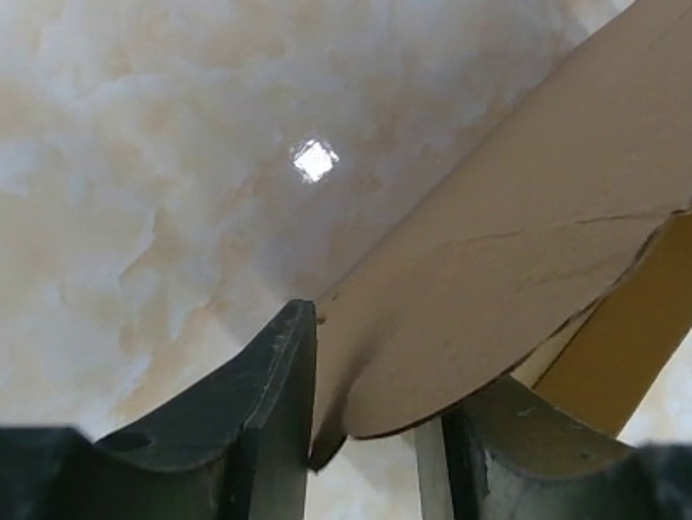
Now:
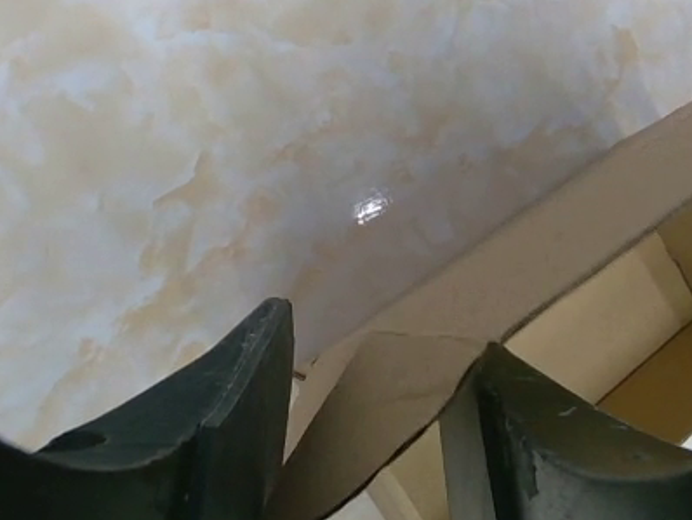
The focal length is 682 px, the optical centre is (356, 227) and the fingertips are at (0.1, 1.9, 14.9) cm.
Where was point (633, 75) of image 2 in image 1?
[577, 20]
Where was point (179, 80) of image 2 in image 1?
[113, 139]
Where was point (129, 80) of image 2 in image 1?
[58, 152]
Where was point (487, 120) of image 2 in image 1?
[443, 103]
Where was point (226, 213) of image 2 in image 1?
[198, 268]
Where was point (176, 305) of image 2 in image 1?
[169, 379]
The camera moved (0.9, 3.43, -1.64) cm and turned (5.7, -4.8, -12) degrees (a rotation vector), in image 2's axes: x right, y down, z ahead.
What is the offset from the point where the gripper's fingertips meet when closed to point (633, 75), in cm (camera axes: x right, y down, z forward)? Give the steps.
Match in image 1: (577, 20)
Lens distortion: small
Without the rotation = (577, 20) rotated by (-5.7, 4.8, 12) degrees = (668, 143)
Parallax in y = 143 − 75 = 68 px
Pixels from centre = 143 − 227 = -84 px
Depth = (focal length × move down − pixels from centre × move ahead) ÷ parallax = (682 × 3.43 − (-84) × (-1.64)) ÷ 68 = (2339.26 − 137.76) ÷ 68 = 2201.5 ÷ 68 = 32.4 cm
Right of the camera ≈ 13.3 cm
Down from the camera ≈ -7.3 cm
From the fingertips = (right, down, depth) − fingertips = (13.3, -7.3, 32.4) − (0.1, 1.9, 14.9) = (13.2, -9.2, 17.5) cm
Between the fingers? no
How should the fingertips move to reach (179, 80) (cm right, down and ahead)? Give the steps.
Match in image 1: (113, 139)
Lens distortion: small
Without the rotation = (113, 139) rotated by (-5.7, 4.8, 12) degrees = (193, 167)
Parallax in y = 167 − 80 = 87 px
Pixels from centre = 167 − 227 = -60 px
Depth = (focal length × move down − pixels from centre × move ahead) ÷ parallax = (682 × 3.43 − (-60) × (-1.64)) ÷ 87 = (2339.26 − 98.4) ÷ 87 = 2240.86 ÷ 87 = 25.8 cm
Right of the camera = (x − centre x) × depth ÷ focal length = (179 − 356) × 25.8 ÷ 682 = -6.7 cm
Down from the camera = (y − centre y) × depth ÷ focal length = (80 − 227) × 25.8 ÷ 682 = -5.6 cm
From the fingertips = (right, down, depth) − fingertips = (-6.7, -5.6, 25.8) − (0.1, 1.9, 14.9) = (-6.8, -7.5, 10.9) cm
Between the fingers? no
